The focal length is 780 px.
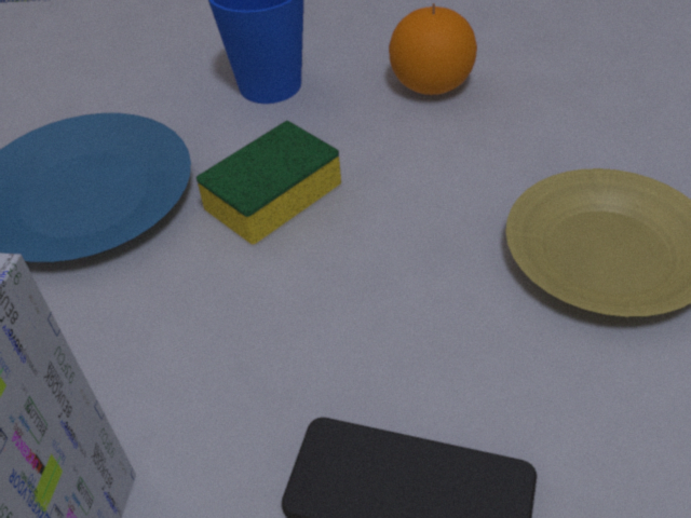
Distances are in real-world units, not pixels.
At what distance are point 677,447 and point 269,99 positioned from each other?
48.3 cm

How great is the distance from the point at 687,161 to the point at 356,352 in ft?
1.139

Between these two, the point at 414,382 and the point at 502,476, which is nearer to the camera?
the point at 502,476

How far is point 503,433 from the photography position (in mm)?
504

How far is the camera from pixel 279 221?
64.2cm

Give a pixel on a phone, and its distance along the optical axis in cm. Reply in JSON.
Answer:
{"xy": [402, 477], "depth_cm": 47.8}

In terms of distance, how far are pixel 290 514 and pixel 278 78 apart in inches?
17.05

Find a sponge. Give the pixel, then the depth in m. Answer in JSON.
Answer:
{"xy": [269, 180], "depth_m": 0.633}

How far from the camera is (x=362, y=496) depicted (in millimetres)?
471

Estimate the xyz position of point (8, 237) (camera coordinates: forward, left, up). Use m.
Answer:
(0.641, 0.278, 0.017)

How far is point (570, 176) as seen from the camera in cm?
64.3

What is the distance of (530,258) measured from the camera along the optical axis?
58.9 centimetres

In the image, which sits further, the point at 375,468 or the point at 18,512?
the point at 375,468

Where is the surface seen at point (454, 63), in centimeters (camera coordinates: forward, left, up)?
(71.5, -10.0, 18.0)

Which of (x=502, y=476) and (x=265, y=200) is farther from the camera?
(x=265, y=200)

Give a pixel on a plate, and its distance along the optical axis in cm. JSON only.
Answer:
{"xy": [87, 185], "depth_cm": 69.6}

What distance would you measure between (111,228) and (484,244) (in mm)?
308

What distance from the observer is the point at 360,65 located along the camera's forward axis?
80.9 cm

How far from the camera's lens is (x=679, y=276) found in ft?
1.881

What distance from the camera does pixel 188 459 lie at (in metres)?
0.505
